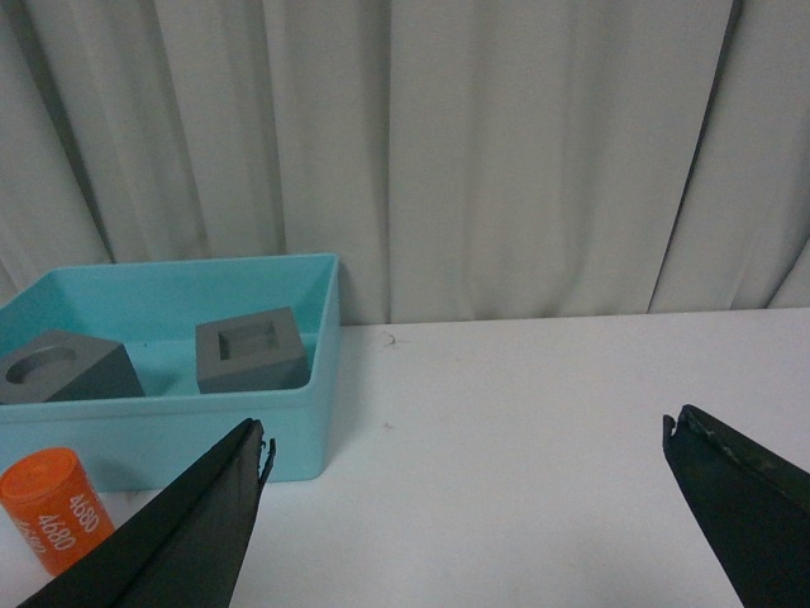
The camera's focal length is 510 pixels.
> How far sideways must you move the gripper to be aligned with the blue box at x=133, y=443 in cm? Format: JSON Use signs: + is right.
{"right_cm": -21.5}
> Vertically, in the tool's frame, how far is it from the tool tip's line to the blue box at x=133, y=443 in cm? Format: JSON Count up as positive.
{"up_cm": -20.6}
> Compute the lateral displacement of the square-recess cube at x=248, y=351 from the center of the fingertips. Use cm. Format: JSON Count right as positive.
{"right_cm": -15.1}
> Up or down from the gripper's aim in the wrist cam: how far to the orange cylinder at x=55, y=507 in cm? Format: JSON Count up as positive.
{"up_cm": -19.7}
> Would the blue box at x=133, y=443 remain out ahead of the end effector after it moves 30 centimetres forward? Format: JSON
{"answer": false}
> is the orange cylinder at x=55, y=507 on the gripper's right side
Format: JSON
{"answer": false}
